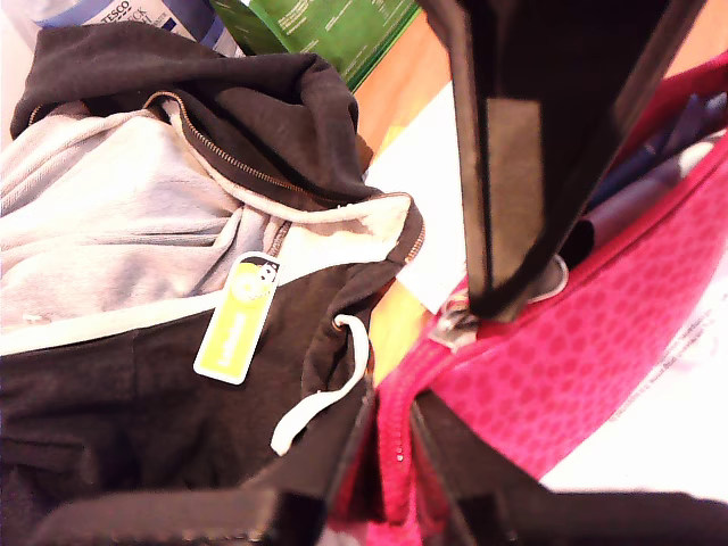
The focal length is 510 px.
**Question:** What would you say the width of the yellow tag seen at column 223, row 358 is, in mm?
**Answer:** Roughly 36 mm

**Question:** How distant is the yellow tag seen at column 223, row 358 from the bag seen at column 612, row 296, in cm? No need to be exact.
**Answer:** Roughly 29 cm

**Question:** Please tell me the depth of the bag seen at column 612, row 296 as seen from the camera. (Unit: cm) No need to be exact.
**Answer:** Roughly 15 cm

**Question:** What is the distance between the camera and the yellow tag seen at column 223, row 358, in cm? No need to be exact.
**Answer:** Roughly 37 cm

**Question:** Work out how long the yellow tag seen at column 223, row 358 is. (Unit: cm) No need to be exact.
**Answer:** Roughly 10 cm

